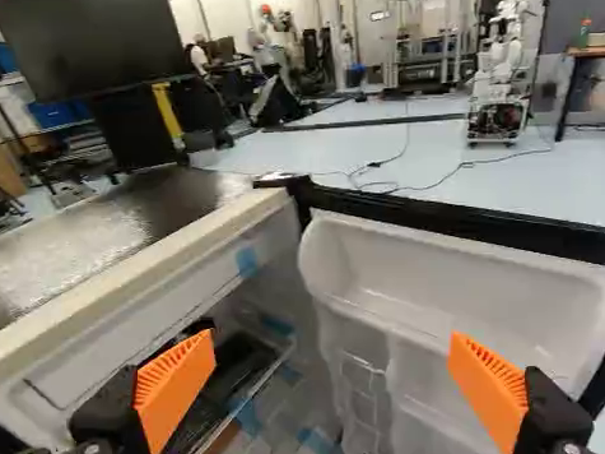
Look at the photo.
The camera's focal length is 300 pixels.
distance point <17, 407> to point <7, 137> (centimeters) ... 515
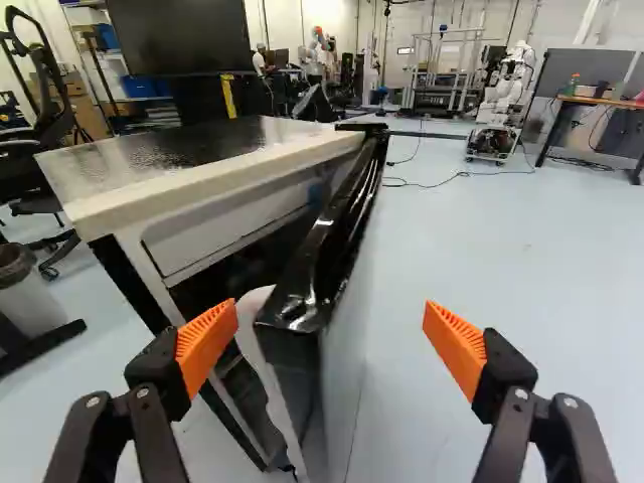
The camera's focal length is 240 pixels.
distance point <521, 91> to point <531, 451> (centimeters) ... 311
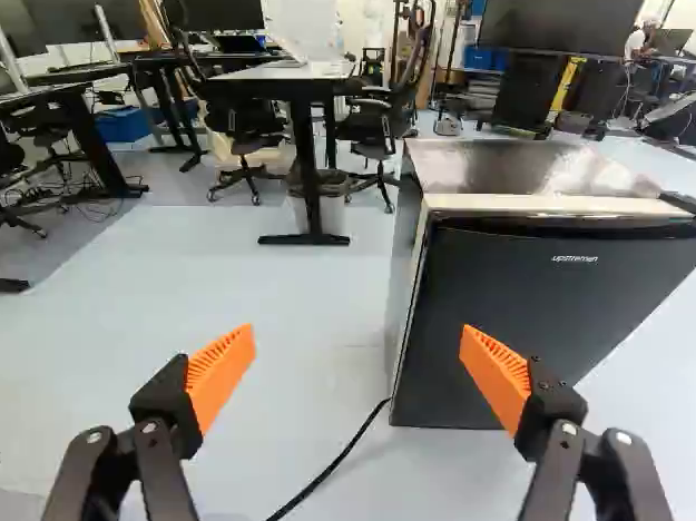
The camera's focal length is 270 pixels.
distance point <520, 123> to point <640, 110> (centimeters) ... 235
